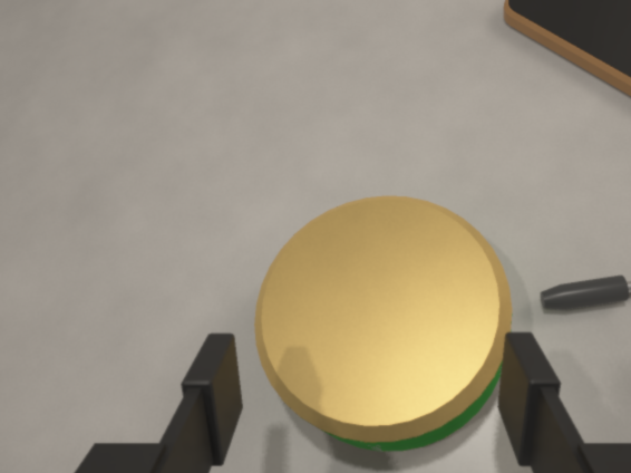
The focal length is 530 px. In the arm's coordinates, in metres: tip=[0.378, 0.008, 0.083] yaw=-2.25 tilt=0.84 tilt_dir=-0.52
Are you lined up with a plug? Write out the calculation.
Plug: at (600, 291)
Where the gripper would land if lowered straight down: (381, 388)
Offset right in the picture ≈ 0.074 m
Offset up in the picture ≈ 0.036 m
Picture right, in the arm's axes = (cos(yaw), sin(yaw)) = (cos(-2.25), sin(-2.25)) = (-0.628, -0.778)
Picture up, in the arm's axes = (-sin(yaw), cos(yaw)) = (0.778, -0.628)
Move = offset right × picture right + offset up × picture up = 0.074 × (-0.628, -0.778) + 0.036 × (0.778, -0.628) = (-0.018, -0.080) m
New position = tip + move = (0.378, 0.008) + (-0.018, -0.080) = (0.360, -0.072) m
Distance to move = √((-0.018)² + (-0.080)²) = 0.082 m
Lined up (within 0.02 m)? 0.082 ≥ 0.02, so no
